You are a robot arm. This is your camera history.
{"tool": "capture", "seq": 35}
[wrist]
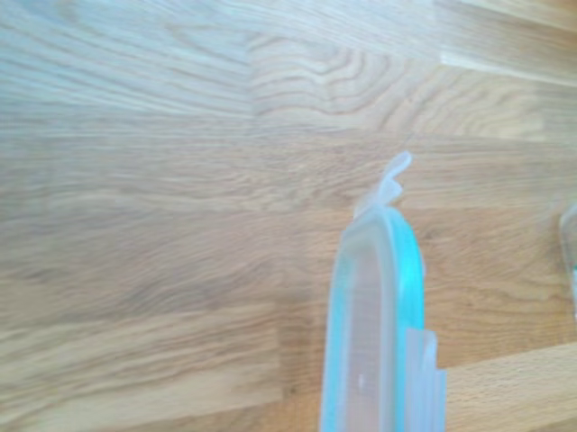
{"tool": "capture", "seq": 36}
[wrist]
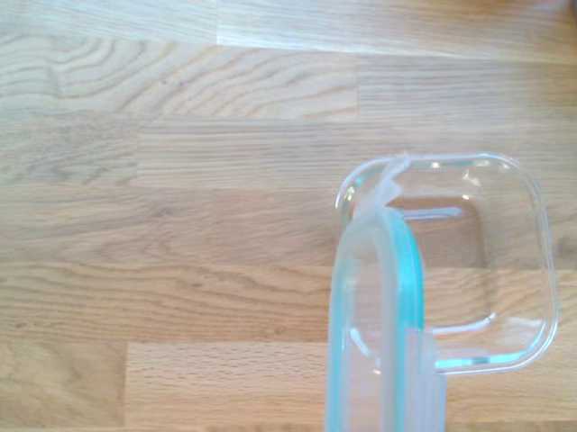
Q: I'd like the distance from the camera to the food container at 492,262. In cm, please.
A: 38.0cm.
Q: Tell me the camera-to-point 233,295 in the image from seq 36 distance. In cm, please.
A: 35.8cm.
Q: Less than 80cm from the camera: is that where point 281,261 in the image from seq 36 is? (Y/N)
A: Y.
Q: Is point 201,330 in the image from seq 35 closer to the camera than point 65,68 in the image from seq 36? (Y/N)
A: Y.
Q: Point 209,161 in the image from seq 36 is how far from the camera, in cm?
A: 36.9cm.
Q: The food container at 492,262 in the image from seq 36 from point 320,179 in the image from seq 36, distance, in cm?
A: 13.4cm.
